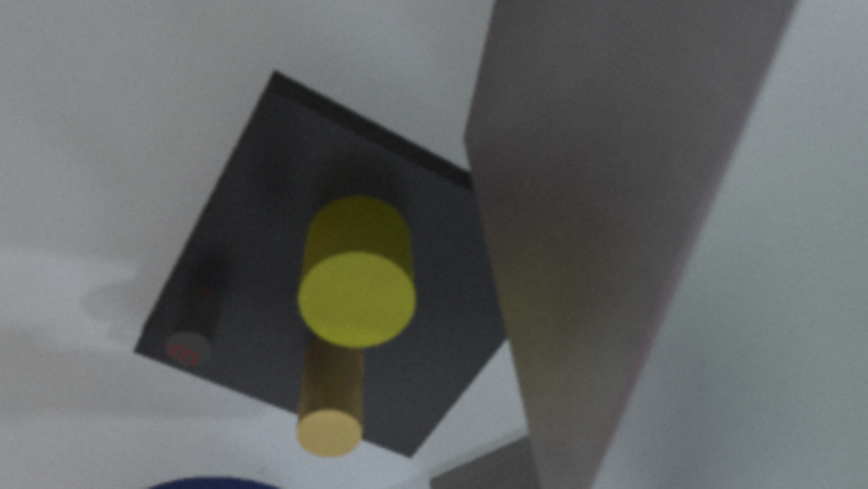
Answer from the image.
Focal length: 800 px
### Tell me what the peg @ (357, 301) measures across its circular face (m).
About 0.028 m.

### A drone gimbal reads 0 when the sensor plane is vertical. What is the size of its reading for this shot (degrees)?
About 58 degrees.

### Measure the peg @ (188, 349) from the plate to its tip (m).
About 0.020 m.

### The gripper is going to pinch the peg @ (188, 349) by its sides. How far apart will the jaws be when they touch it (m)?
About 0.012 m.

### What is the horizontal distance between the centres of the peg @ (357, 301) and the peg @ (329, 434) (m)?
About 0.040 m.

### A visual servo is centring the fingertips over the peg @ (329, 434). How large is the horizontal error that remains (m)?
About 0.025 m.

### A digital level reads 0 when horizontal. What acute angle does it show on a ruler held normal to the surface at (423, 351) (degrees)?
About 90 degrees.

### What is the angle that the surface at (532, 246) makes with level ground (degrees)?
About 90 degrees.

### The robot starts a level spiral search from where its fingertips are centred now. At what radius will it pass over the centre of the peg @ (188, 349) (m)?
About 0.060 m.

